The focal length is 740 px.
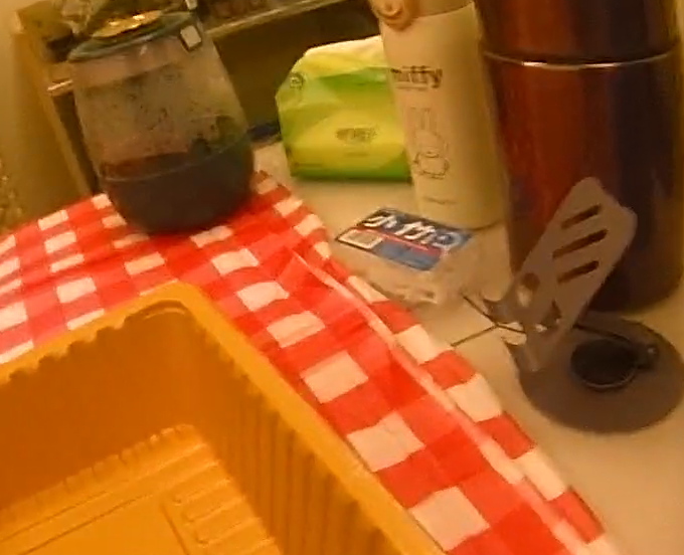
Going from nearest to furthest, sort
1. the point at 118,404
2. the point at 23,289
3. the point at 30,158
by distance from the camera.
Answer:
the point at 118,404
the point at 23,289
the point at 30,158

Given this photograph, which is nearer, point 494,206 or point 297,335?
point 297,335

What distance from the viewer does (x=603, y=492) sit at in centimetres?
30.1

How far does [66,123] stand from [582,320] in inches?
34.02

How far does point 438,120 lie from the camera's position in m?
0.466

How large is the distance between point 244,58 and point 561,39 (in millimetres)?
1122

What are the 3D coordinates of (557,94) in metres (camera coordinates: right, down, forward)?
(0.110, -0.092, 0.358)

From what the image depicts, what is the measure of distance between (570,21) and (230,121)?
0.971ft

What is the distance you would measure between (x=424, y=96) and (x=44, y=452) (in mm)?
305

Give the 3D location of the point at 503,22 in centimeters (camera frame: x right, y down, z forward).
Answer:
(8.6, -13.0, 36.4)

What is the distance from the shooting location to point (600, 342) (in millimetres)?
371

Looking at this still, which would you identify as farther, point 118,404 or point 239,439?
point 118,404

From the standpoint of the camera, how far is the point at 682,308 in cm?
39.5

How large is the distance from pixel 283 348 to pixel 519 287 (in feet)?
0.441

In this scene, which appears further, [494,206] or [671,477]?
[494,206]

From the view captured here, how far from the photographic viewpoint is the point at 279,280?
475mm

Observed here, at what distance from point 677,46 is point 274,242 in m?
0.301

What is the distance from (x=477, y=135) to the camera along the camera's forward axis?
471 mm

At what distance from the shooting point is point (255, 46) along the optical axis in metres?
1.357

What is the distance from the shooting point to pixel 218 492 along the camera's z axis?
332 millimetres

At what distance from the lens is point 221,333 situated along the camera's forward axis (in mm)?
332

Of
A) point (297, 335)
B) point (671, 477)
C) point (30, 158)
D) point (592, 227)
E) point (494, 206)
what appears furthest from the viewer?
point (30, 158)

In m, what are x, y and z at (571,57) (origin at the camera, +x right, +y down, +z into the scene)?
(0.115, -0.108, 0.347)
